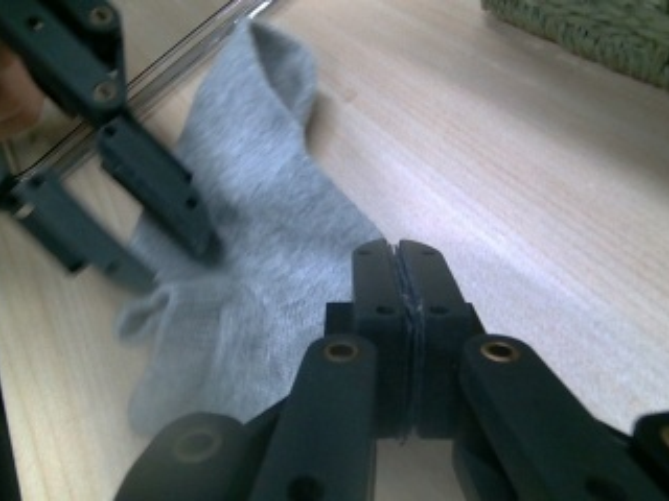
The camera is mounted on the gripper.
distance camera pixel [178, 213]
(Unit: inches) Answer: roughly 4.2 inches
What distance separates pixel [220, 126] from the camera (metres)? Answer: roughly 0.159 metres
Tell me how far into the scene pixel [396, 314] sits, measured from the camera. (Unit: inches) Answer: roughly 3.0 inches
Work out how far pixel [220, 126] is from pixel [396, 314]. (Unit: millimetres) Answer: roughly 111 millimetres
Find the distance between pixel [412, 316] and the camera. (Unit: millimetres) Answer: roughly 79 millimetres
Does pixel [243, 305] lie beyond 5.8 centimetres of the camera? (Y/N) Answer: Y
